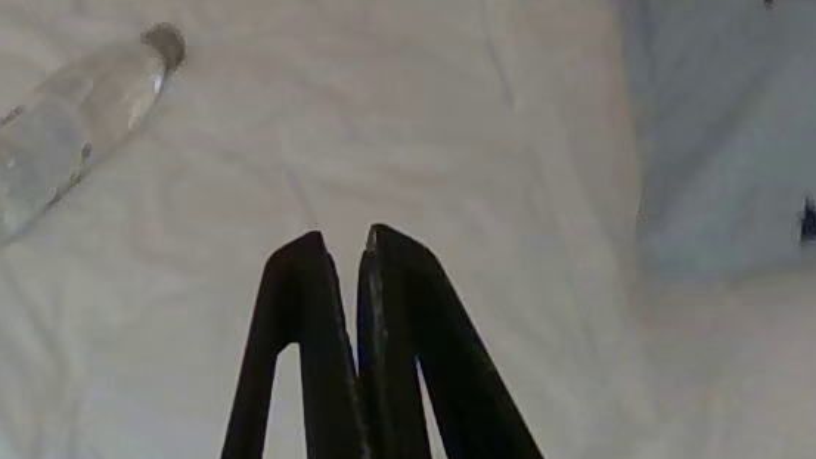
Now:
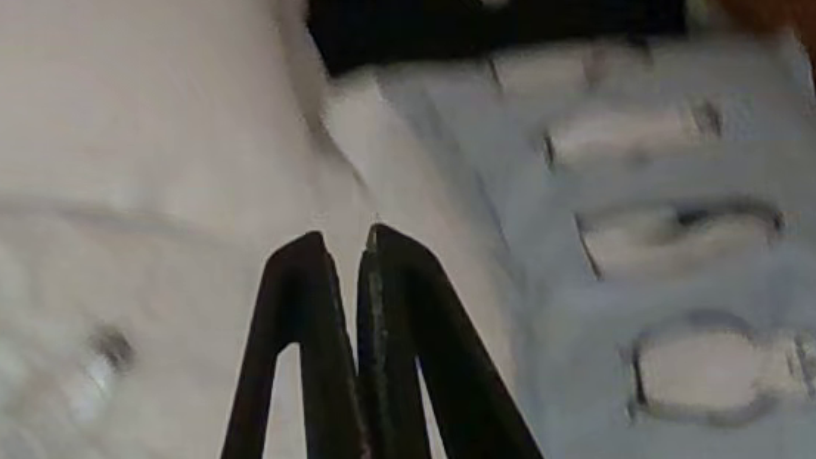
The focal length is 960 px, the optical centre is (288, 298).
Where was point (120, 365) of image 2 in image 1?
[173, 61]
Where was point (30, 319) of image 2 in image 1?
[74, 22]
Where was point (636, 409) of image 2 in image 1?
out of view
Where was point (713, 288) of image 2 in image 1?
out of view
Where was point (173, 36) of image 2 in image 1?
out of view
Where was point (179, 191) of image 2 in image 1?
out of view
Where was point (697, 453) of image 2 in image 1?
out of view
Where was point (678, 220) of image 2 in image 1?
out of view
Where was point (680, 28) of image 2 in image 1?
out of view
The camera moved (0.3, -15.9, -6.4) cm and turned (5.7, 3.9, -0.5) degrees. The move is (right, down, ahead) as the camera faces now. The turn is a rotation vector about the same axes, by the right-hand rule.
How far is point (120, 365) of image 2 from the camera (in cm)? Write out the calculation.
In image 1: (173, 61)
Lens distortion: small
With the camera's turn undone = (173, 61) rotated by (-5.7, -3.9, 0.5) degrees = (111, 157)
Parallax in y = 157 - 365 = -208 px
Pixels from centre = 157 - 298 = -141 px
Depth = (focal length * move down - pixels from centre * move ahead) / parallax = (960 * (-15.9) - (-141) * (-6.4)) / (-208) = (-15264 - 902.4) / (-208) = -16166.4 / (-208) = 77.7 cm
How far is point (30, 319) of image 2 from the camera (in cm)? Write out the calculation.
In image 1: (74, 22)
Lens distortion: small
With the camera's turn undone = (74, 22) rotated by (-5.7, -3.9, 0.5) degrees = (12, 117)
Parallax in y = 117 - 319 = -202 px
Pixels from centre = 117 - 298 = -181 px
Depth = (focal length * move down - pixels from centre * move ahead) / parallax = (960 * (-15.9) - (-181) * (-6.4)) / (-202) = (-15264 - 1158.4) / (-202) = -16422.4 / (-202) = 81.3 cm
